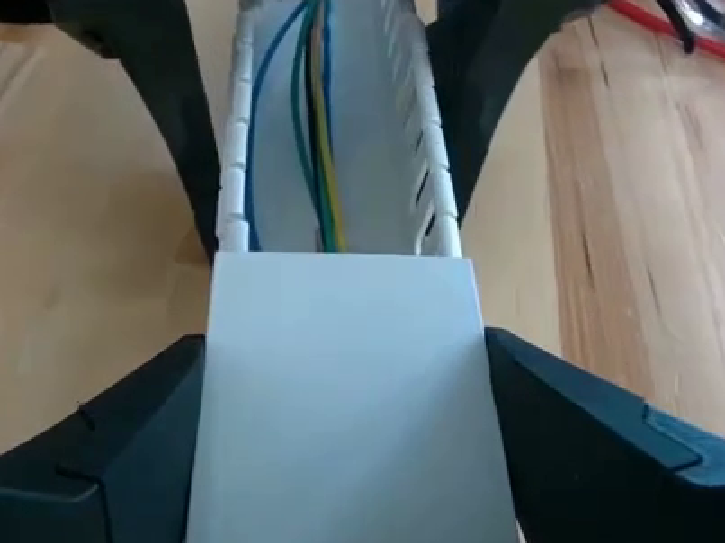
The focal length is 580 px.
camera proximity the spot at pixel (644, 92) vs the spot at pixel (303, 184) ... spot at pixel (303, 184)
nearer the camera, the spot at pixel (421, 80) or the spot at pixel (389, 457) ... spot at pixel (389, 457)
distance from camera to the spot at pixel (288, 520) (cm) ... 9
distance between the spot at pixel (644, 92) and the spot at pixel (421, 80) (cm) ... 13
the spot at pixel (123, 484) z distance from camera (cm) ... 6
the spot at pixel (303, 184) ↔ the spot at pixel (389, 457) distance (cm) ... 10
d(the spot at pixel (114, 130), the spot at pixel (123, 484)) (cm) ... 16
